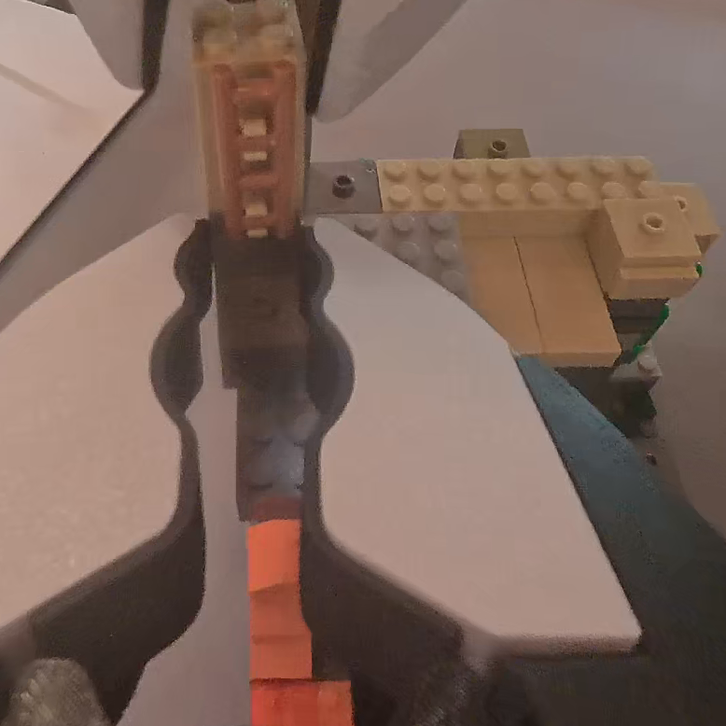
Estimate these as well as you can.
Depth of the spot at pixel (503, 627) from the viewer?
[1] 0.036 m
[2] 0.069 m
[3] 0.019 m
2
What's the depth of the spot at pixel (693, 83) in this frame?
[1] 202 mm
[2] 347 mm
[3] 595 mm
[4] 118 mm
2
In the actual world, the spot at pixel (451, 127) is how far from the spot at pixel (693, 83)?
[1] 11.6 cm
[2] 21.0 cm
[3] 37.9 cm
1
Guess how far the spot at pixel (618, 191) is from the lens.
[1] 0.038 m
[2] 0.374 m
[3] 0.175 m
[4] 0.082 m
3
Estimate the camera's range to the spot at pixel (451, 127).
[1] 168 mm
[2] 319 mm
2
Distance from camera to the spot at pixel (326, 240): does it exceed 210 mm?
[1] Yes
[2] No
2
